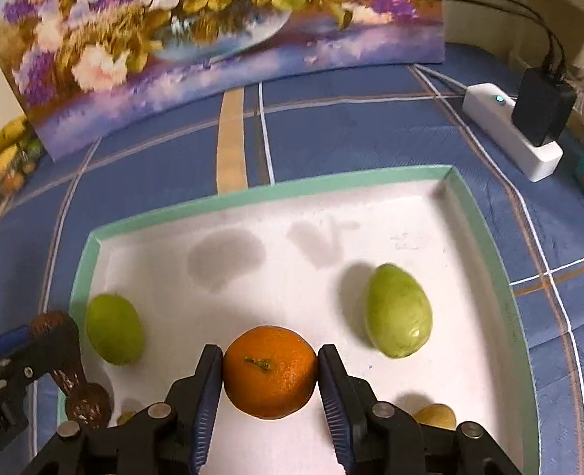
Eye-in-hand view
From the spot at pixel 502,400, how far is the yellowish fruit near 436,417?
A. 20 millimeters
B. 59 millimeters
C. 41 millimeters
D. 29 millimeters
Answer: B
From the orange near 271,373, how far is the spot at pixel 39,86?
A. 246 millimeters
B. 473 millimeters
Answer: B
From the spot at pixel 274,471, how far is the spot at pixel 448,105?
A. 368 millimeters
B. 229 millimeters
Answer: A
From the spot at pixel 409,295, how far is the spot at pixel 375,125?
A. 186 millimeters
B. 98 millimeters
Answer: A
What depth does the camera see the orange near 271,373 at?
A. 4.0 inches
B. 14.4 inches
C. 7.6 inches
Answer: A
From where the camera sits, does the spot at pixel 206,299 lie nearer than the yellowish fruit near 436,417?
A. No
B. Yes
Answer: A
